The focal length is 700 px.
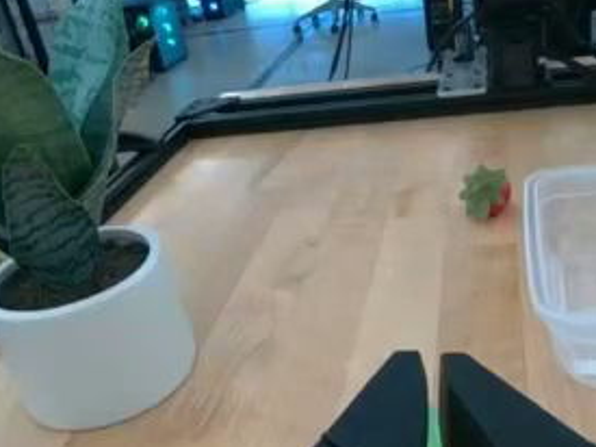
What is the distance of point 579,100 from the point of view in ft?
2.297

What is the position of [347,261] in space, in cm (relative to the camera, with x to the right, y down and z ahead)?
(3.7, 2.7, 50.1)

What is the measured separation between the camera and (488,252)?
0.470 m

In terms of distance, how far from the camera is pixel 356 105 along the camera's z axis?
2.544 feet

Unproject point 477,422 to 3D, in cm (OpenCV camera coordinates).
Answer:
(2.1, 2.3, 7.8)

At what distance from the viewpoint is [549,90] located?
2.311 feet

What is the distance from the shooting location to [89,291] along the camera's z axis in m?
0.385

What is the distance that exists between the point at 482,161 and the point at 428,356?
0.921 feet

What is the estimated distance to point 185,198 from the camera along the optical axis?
676 millimetres

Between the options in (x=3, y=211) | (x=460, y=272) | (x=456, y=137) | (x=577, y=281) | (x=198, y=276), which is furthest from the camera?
(x=456, y=137)

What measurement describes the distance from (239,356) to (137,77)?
0.553 feet

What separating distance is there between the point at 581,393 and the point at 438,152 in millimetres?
359

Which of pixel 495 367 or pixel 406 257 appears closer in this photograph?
pixel 495 367

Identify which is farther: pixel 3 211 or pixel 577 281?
pixel 577 281

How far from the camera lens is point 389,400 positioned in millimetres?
85

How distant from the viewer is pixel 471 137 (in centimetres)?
67.6

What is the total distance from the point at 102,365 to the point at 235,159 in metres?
0.404

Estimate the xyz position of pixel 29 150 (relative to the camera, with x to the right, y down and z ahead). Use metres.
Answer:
(-0.118, -0.032, 0.328)

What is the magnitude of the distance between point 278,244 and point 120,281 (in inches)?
6.92

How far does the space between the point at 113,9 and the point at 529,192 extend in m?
0.257

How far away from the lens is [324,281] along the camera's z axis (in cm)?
48.2

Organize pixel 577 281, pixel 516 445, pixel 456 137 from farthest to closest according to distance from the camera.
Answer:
pixel 456 137, pixel 577 281, pixel 516 445

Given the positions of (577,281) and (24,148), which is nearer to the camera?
(24,148)
